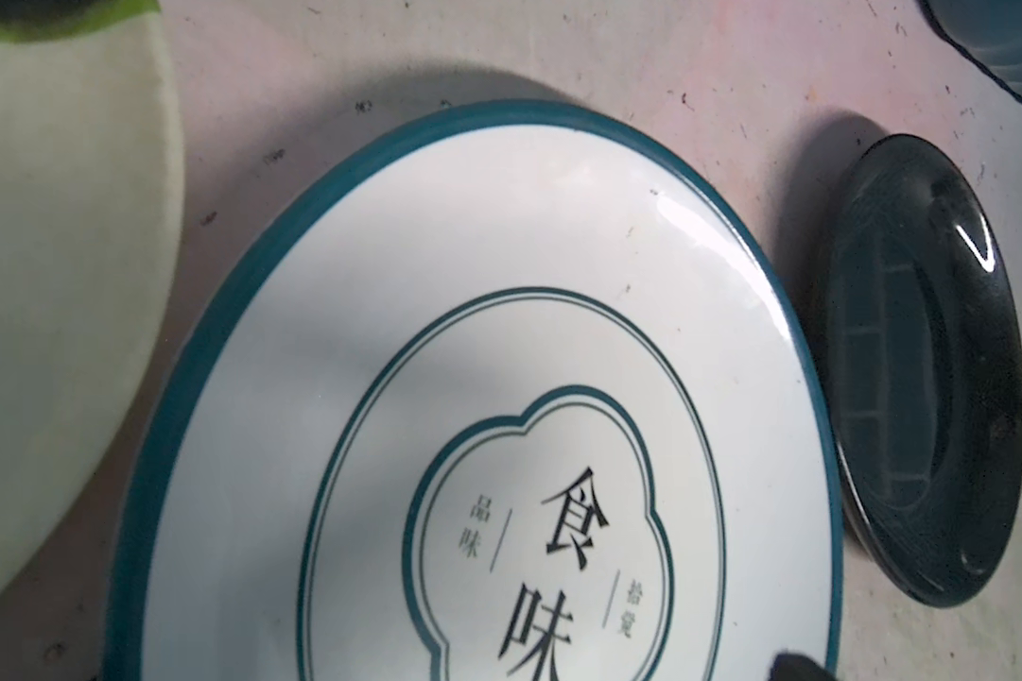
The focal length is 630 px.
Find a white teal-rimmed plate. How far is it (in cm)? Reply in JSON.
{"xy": [479, 543], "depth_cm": 13.2}
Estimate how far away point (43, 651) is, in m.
0.095
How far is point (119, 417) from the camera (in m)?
0.093
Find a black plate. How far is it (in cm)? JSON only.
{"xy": [921, 358], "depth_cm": 24.0}
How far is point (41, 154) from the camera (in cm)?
9.5
